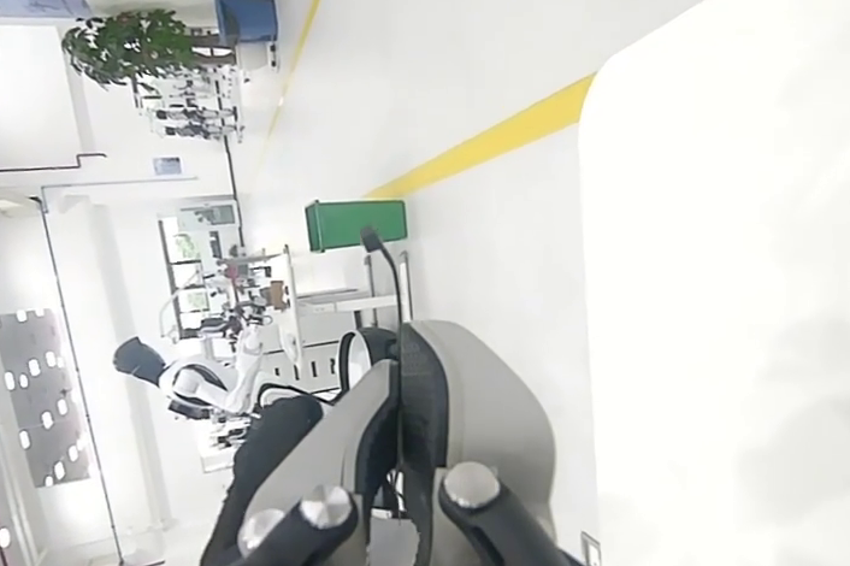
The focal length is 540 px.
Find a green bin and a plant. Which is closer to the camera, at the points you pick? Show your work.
Green bin: pixel (331, 223), depth ≈ 257.1 cm
Plant: pixel (128, 46), depth ≈ 483.4 cm
Depths: 257.1 < 483.4
Closer: green bin
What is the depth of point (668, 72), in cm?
34.2
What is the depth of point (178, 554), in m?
7.33
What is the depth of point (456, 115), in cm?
205.1
